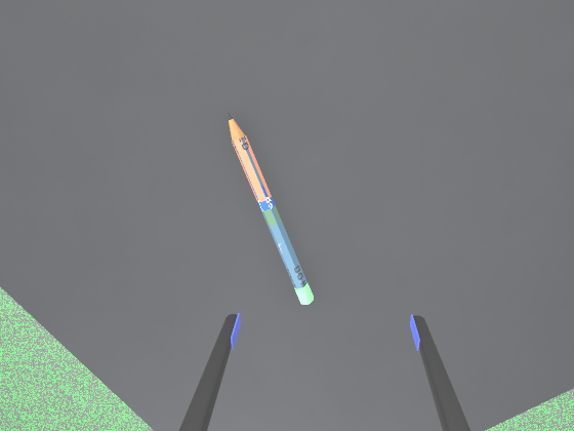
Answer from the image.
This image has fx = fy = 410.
**Check: the pencil at [270, 211] lies to the left of the end effector? Yes or no?**
Yes

**How far does the pencil at [270, 211] lie from the point of view of this shot?**
10.2 inches

**For a straight-on approach to the surface at [463, 33], what lateral and vertical repositioning does the gripper need first?**
3.1 inches right; 4.2 inches up

**In the wrist-mounted camera's picture, how far above or below the tool's aim does the surface at [345, 406] appear?**
6.6 inches down

**What's the depth of the surface at [345, 406] in this frame?**
12.6 inches

**Required end-effector translation to the surface at [154, 21]?**
3.9 inches left; 4.5 inches up; 4.6 inches forward

**How far to the left or right of where the gripper is pointing is the surface at [345, 406]?**
0.7 inches right

